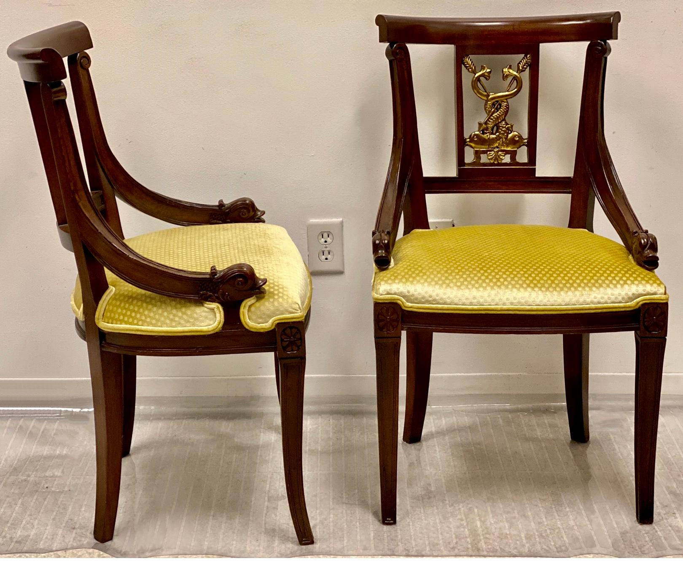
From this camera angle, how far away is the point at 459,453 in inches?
63.8

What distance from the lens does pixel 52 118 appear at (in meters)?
1.08

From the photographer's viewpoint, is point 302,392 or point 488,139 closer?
point 302,392

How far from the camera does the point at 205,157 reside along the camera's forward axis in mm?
1651

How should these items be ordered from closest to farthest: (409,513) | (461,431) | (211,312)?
1. (211,312)
2. (409,513)
3. (461,431)

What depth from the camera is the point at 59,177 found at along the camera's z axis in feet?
3.71

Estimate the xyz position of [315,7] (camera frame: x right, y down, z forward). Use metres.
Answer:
(-0.06, -0.57, 1.55)

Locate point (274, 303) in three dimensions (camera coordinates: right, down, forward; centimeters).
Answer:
(-11, 4, 120)

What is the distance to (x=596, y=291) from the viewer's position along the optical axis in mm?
1228

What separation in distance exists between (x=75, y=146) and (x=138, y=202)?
0.33 m

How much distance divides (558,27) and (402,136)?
14.0 inches

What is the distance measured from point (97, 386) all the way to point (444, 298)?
2.01ft

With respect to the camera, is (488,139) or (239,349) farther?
(488,139)

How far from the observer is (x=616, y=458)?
1.59 m

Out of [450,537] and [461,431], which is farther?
[461,431]

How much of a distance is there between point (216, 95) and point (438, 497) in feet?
3.16

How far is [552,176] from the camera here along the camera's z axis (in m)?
1.64

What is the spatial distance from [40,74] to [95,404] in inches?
21.9

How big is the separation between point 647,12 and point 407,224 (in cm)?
66

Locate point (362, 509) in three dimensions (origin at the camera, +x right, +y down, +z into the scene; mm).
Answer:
(41, 449, 1448)

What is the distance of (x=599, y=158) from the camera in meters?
1.43

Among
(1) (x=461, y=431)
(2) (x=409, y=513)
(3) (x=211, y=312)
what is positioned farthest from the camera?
(1) (x=461, y=431)

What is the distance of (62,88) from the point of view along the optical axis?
1100 mm
